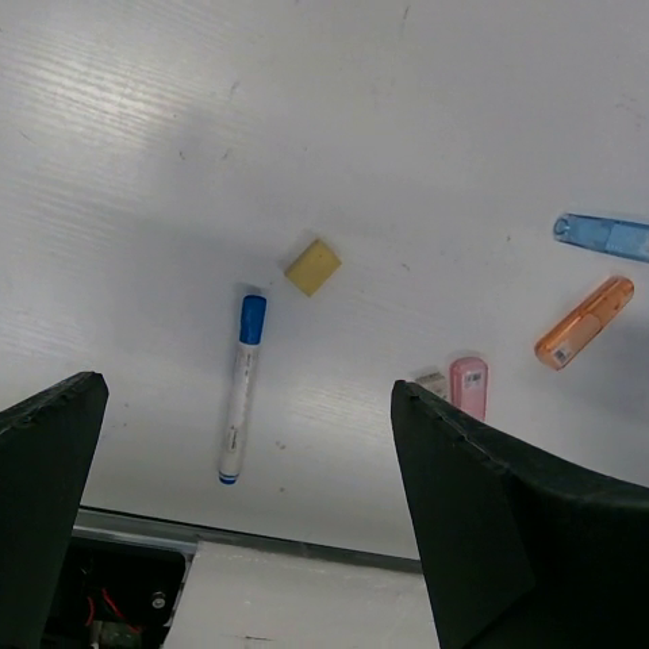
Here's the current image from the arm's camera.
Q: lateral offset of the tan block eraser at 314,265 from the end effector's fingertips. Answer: For the tan block eraser at 314,265: 36 mm to the right.
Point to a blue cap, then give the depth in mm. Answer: 253,319, 352 mm
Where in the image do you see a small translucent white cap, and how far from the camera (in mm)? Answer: I don't see a small translucent white cap.
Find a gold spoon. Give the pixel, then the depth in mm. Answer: I can't find the gold spoon in this picture.
